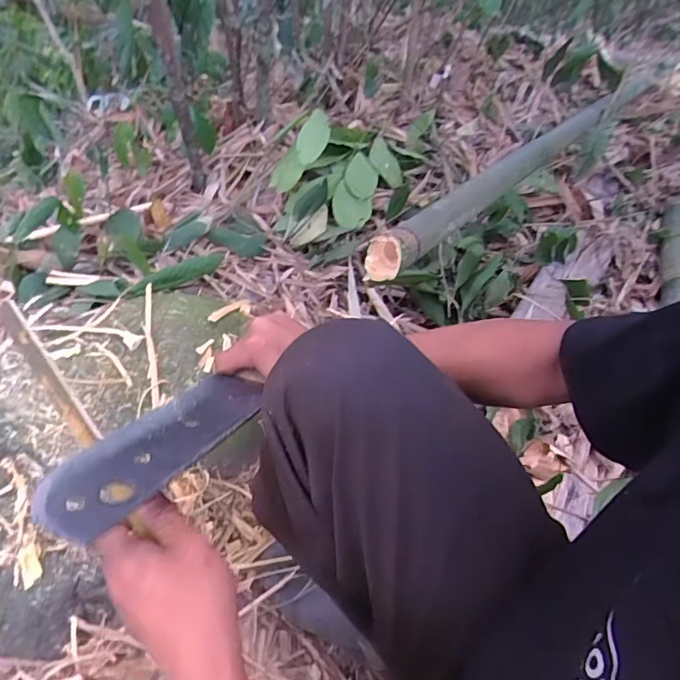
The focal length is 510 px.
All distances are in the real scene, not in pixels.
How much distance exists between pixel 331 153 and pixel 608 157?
760 millimetres

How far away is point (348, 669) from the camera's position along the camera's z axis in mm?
615

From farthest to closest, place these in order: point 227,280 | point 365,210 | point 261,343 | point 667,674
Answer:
point 365,210 > point 227,280 > point 261,343 > point 667,674

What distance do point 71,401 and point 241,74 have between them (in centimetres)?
133.2

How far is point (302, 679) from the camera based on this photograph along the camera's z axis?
23.54 inches

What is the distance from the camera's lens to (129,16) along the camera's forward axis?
76.77 inches

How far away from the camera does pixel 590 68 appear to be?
1.89 m

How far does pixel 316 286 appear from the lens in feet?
3.38

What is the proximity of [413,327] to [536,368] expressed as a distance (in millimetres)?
507

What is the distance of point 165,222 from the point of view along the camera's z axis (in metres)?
1.19

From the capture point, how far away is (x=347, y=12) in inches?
55.59

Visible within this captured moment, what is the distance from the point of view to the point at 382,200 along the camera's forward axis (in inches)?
51.84

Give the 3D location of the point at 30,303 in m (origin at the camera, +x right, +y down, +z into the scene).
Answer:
(-0.562, -0.065, 0.929)

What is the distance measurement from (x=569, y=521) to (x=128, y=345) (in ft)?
2.19

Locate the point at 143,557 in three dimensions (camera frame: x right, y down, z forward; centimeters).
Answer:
(-12.0, 13.3, 31.4)

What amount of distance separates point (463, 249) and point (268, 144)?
0.61m

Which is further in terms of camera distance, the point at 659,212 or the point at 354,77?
the point at 354,77

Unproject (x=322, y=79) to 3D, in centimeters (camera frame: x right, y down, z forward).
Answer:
(-5.2, -75.9, 149.5)

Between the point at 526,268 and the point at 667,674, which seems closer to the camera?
the point at 667,674

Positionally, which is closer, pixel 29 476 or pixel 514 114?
pixel 29 476

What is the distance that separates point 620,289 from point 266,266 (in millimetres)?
774

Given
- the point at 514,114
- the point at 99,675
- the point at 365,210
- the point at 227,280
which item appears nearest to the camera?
the point at 99,675

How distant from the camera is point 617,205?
4.237ft
